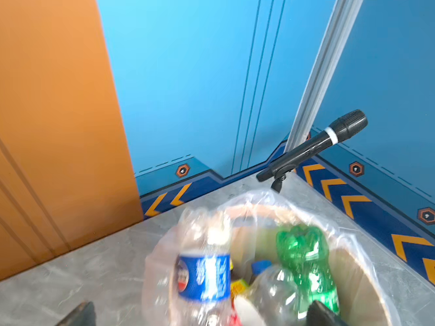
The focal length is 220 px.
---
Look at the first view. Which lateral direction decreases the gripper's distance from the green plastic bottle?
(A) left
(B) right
(B)
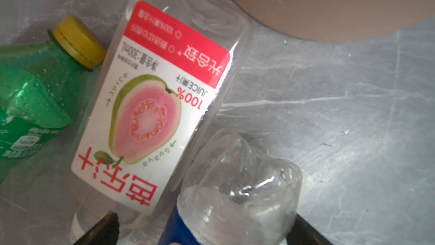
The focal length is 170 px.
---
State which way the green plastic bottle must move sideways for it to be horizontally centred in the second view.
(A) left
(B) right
(B)
